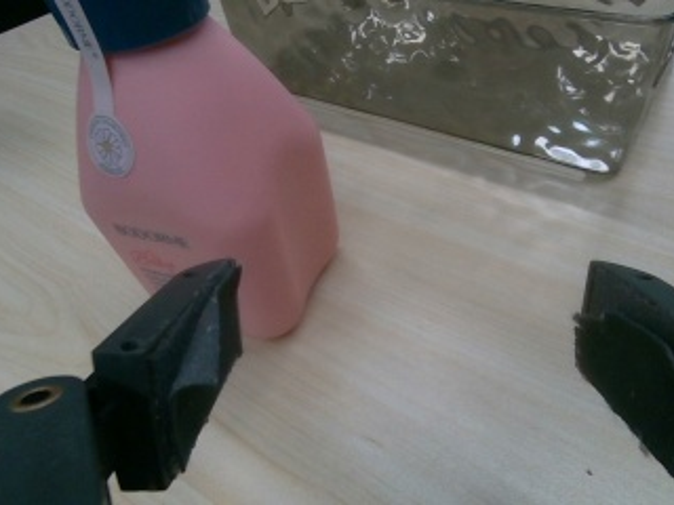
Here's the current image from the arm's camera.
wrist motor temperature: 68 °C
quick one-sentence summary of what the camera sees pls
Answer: A pink bottle with a dark blue cap and a clear embossed glass-like container sit on a light wood-grain surface, with two black gripper jaws in the foreground.
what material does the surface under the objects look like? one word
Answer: Wood
need distance the small white tag at pixel <110, 144> to pixel <437, 405>
Answer: approximately 5.1 inches
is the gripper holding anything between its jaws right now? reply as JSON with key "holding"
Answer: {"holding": "no"}
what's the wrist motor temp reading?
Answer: The wrist motor temperature reads 68 °C.
